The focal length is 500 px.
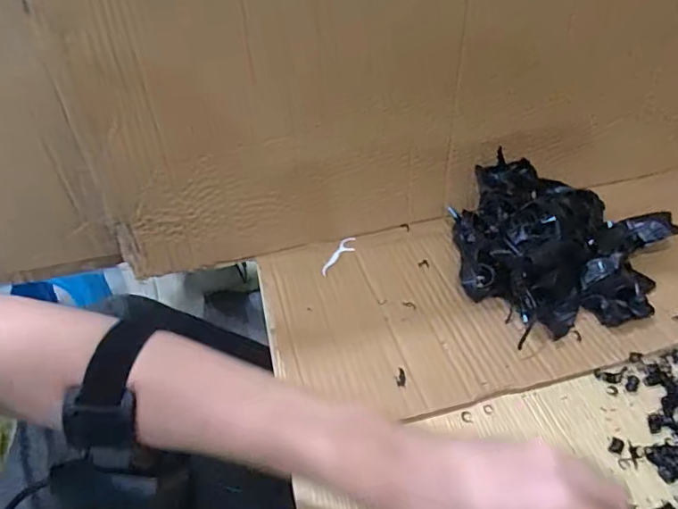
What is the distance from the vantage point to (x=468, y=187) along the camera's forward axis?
22.04 inches

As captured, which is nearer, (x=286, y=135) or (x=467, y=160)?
(x=286, y=135)

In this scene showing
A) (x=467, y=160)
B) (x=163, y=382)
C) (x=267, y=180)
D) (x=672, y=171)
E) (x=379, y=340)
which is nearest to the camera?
(x=163, y=382)

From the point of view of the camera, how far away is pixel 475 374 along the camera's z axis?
0.415 m

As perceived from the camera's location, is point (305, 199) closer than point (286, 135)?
No

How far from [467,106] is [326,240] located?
201mm

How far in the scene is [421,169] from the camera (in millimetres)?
539

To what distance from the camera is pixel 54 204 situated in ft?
1.511

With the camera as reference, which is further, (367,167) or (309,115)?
(367,167)

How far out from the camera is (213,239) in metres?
0.507

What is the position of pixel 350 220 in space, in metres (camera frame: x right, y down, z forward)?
(0.012, -0.037, 0.541)

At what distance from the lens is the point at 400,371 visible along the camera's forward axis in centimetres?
41.2

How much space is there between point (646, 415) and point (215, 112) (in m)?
0.429

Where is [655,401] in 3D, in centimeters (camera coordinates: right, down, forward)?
(25.3, 11.8, 40.0)

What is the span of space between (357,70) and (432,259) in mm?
202

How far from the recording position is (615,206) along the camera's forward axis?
0.625 metres

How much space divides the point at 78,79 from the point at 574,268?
457 millimetres

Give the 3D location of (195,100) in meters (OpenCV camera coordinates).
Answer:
(-0.119, -0.128, 0.415)

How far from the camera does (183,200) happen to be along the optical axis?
18.74 inches

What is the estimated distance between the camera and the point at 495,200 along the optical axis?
1.839 feet

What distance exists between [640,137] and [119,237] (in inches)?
23.73

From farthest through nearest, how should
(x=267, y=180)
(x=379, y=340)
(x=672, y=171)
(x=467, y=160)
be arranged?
(x=672, y=171) > (x=467, y=160) > (x=267, y=180) > (x=379, y=340)

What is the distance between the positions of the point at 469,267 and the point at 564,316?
0.095 metres
